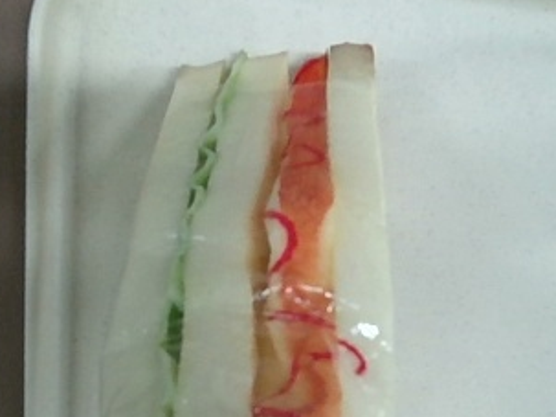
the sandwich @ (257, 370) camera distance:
11.2 cm
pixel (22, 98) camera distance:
19.5 cm
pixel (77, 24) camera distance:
19.0 cm
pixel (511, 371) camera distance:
22.3 cm
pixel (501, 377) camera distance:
22.2 cm
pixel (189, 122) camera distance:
15.9 cm
